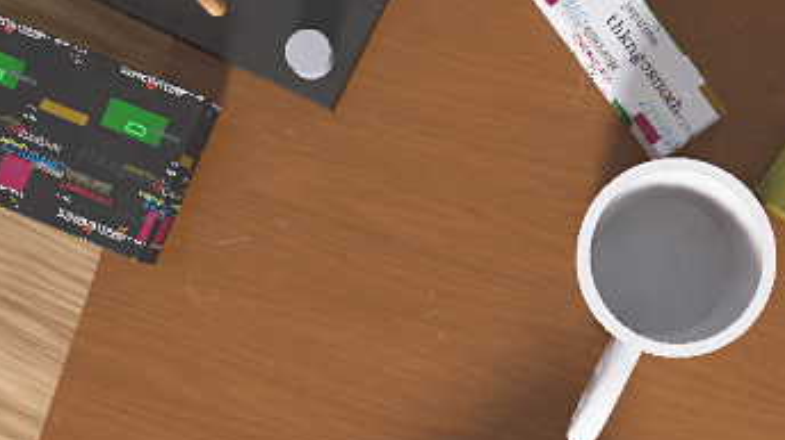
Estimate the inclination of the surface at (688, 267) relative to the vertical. 90°
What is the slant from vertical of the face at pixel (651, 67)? 90°
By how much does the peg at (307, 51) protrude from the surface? 0.011 m
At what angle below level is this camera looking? 82°
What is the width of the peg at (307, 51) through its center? 0.018 m
